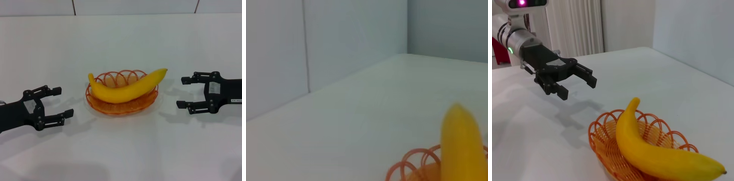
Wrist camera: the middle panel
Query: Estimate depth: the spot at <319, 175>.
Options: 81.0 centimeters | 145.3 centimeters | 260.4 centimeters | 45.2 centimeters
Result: 45.2 centimeters
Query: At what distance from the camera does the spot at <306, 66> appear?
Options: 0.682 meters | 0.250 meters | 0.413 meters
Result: 0.682 meters
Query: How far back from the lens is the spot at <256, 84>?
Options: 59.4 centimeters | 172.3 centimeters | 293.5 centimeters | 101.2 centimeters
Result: 59.4 centimeters
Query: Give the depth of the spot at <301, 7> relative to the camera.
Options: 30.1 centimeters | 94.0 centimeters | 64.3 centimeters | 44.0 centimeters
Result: 64.3 centimeters
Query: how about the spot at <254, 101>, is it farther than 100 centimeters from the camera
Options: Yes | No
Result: No
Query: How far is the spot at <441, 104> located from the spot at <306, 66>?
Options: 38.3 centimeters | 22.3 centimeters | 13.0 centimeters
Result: 22.3 centimeters
